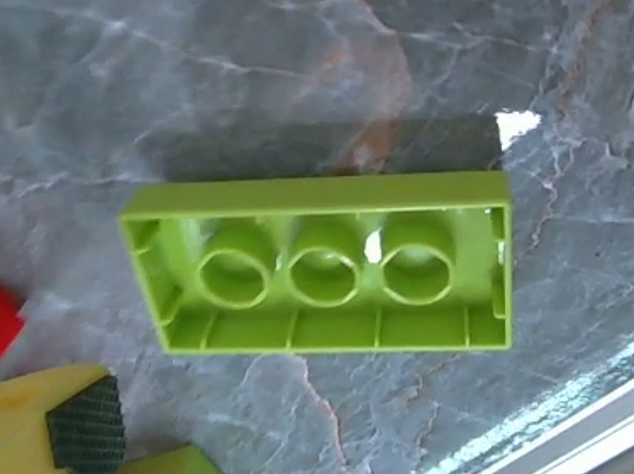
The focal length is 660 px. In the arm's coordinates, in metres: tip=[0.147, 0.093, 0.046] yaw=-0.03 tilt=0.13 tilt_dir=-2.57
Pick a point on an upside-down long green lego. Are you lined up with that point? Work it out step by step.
Upside-down long green lego: pixel (319, 261)
Where the gripper would land: (413, 279)
Error right in the picture ~ -0.017 m
Error up in the picture ~ -0.001 m
Picture right, in the arm's axes = (cos(yaw), sin(yaw)) = (cos(-0.03), sin(-0.03)) = (1.000, -0.030)
Picture up, in the arm's axes = (-sin(yaw), cos(yaw)) = (0.030, 1.000)
Move = error right * picture right + error up * picture up = -0.017 * (1.000, -0.030) + (-0.001) * (0.030, 1.000) = (-0.017, 0.000) m
New position = tip + move = (0.147, 0.093) + (-0.017, 0.000) = (0.130, 0.093) m
Length of the move = sqrt((-0.017)**2 + 0.000**2) = 0.017 m
Lined up (within 0.02 m)? 0.017 < 0.02, so yes
